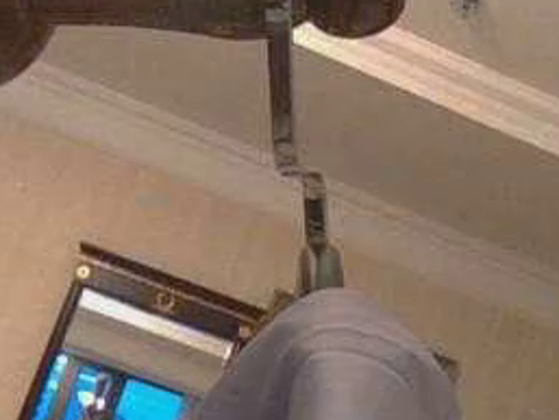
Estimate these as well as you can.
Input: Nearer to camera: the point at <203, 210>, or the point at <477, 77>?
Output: the point at <477, 77>
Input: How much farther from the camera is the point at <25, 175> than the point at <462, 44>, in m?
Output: 0.77 m
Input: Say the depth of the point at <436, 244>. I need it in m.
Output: 3.66 m
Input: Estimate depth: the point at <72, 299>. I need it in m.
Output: 3.21 m
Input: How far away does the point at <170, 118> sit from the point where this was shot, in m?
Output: 3.52 m
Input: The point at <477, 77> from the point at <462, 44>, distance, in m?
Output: 0.14 m
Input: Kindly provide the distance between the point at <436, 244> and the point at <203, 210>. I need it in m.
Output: 1.00 m
